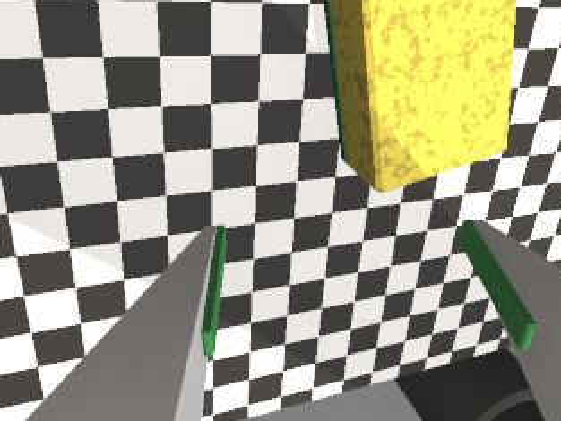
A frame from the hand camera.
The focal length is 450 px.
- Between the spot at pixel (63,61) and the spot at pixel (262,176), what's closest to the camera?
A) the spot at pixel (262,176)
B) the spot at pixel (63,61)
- B)
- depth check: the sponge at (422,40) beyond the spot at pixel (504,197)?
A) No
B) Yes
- A)
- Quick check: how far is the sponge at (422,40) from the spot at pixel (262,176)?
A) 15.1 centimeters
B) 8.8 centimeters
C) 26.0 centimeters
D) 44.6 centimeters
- B)
